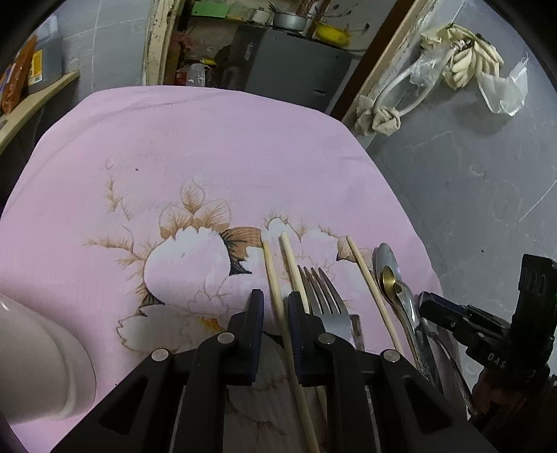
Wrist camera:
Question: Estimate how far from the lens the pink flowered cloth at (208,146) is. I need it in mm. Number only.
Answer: 172

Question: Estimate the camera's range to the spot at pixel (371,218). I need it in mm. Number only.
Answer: 207

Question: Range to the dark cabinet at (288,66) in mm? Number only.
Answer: 715

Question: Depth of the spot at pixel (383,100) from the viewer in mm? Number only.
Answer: 536

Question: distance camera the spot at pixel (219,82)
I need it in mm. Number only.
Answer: 1103

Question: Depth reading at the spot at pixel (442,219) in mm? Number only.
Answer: 528

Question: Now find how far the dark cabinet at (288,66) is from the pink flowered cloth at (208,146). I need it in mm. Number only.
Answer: 896

